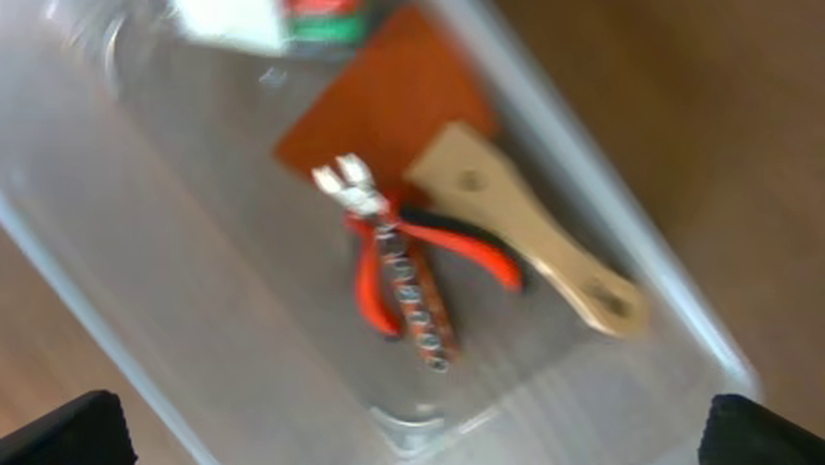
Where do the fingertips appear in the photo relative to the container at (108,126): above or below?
below

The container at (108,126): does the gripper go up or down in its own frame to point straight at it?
down

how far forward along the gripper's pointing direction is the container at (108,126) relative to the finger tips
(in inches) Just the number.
9.5

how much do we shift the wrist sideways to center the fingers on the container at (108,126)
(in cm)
16.6 left

